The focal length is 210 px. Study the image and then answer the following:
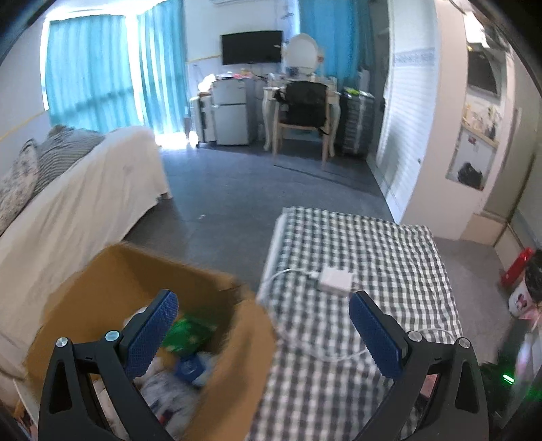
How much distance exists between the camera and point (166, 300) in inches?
3.59

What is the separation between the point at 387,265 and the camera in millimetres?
339

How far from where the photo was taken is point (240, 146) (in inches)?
88.46

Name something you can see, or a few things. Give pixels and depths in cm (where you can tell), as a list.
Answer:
- small fridge [230,112]: 197.3 cm
- white power adapter [335,278]: 30.4 cm
- chair [303,112]: 138.7 cm
- checkered table [390,258]: 35.0 cm
- green packet [186,334]: 27.5 cm
- white-covered bed [78,204]

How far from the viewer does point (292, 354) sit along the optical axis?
23.2 centimetres

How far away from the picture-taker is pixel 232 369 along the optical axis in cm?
15.2

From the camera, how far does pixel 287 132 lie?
2.325m

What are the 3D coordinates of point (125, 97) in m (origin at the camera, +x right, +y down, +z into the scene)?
(-2.000, -1.961, 2.067)

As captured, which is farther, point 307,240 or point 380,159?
point 380,159

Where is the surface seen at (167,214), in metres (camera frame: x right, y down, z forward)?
(-0.667, -0.127, 1.349)

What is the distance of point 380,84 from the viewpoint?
1.543 m

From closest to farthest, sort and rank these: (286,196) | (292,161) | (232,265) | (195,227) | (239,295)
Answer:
1. (239,295)
2. (232,265)
3. (195,227)
4. (286,196)
5. (292,161)

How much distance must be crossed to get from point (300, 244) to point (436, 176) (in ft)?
3.466

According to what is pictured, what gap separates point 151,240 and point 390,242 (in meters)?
1.229

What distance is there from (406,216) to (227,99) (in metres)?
2.003

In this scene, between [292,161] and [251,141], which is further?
[251,141]

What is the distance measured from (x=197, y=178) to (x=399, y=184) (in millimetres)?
1585

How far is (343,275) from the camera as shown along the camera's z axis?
12.14 inches
